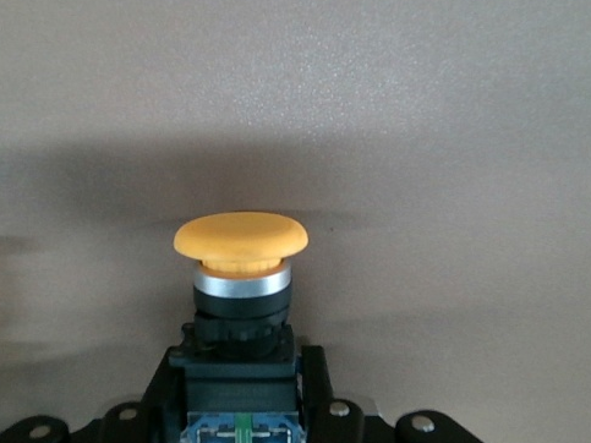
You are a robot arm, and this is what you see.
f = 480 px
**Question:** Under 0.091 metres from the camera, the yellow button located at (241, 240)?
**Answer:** No.

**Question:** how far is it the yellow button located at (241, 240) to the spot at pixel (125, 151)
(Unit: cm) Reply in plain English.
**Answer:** The direct distance between the yellow button located at (241, 240) and the spot at pixel (125, 151) works out to 5.2 centimetres.

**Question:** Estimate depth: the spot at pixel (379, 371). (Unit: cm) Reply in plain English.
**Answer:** From the viewpoint of this photo, the spot at pixel (379, 371) is 17.5 centimetres away.

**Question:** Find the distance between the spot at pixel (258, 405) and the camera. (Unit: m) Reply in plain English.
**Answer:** Measured from the camera, the spot at pixel (258, 405) is 0.144 metres away.

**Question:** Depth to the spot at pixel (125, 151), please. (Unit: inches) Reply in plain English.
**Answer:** The spot at pixel (125, 151) has a depth from the camera of 6.0 inches.

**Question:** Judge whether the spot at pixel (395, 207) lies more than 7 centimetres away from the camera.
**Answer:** Yes.

